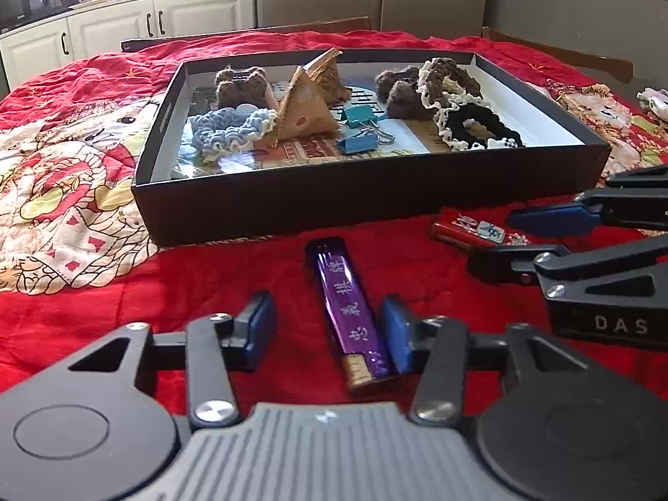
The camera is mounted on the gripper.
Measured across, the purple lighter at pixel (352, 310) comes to 1.7 centimetres.
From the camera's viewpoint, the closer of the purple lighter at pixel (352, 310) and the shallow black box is the purple lighter.
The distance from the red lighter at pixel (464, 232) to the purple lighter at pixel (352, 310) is 8.2 centimetres.
